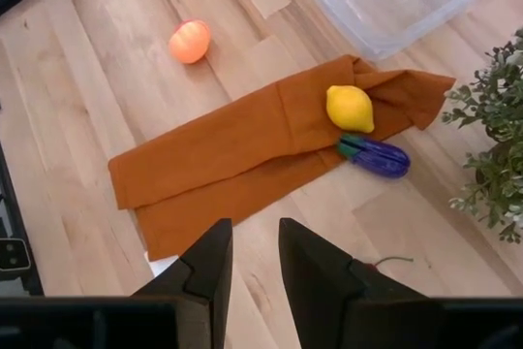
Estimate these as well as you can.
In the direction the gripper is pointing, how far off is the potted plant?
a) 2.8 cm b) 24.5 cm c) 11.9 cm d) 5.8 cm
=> c
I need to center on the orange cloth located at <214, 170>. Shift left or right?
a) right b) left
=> b
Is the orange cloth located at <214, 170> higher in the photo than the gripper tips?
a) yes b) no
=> a
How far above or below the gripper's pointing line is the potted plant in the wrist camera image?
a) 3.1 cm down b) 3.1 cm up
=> b
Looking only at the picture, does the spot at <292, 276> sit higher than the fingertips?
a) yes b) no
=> b
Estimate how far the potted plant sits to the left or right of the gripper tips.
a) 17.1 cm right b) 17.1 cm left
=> a
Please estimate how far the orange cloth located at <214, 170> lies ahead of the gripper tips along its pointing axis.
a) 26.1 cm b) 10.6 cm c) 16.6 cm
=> a
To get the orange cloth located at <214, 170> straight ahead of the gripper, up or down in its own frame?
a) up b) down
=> b
